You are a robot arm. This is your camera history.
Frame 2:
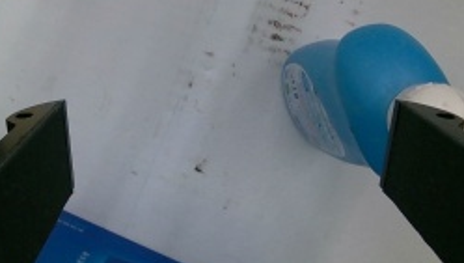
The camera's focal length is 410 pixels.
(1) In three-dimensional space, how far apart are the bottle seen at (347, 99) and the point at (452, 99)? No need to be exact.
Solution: about 5 centimeters
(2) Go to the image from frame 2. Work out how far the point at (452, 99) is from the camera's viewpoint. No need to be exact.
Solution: about 18 centimeters
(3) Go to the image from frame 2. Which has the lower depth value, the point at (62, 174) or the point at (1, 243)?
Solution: the point at (1, 243)
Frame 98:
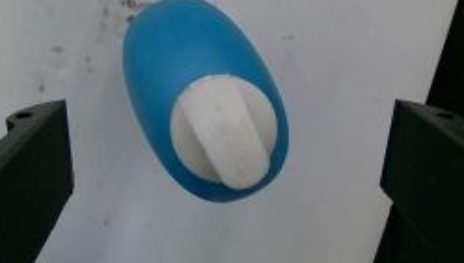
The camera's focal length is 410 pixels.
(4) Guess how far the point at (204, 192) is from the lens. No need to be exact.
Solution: about 15 centimeters
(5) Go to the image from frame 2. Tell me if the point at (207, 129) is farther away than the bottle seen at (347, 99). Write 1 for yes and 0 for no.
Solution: 1
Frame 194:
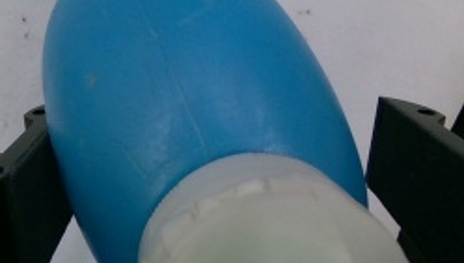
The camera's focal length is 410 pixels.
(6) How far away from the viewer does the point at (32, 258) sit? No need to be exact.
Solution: about 7 centimeters
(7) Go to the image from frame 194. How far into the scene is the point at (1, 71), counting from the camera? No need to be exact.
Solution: about 20 centimeters
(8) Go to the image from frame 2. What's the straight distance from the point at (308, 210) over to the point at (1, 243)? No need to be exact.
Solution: about 33 centimeters
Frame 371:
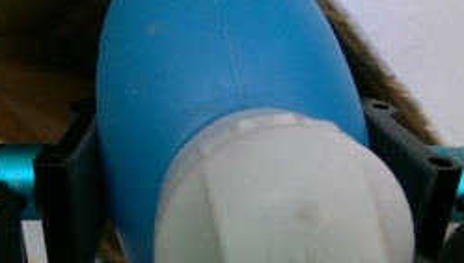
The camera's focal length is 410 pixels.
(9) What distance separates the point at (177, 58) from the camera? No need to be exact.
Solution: about 8 centimeters
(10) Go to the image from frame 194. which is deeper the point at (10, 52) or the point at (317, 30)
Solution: the point at (317, 30)
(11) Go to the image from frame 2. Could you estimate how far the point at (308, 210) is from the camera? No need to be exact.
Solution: about 38 centimeters
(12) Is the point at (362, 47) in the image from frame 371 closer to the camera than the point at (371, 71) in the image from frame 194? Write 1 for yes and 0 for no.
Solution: 1
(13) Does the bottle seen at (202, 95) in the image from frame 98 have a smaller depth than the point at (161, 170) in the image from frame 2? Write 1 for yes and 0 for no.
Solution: 1
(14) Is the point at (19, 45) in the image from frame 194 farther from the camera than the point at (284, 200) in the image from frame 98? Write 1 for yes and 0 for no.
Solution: 0
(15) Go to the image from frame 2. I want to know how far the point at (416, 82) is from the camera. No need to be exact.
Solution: about 19 centimeters
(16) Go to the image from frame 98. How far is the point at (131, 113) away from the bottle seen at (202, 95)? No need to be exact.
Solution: about 20 centimeters
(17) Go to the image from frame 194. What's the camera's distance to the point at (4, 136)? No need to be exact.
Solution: about 21 centimeters
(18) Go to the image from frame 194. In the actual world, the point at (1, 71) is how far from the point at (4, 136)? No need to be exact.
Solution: about 4 centimeters
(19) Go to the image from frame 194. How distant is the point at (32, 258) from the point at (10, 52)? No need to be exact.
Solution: about 17 centimeters
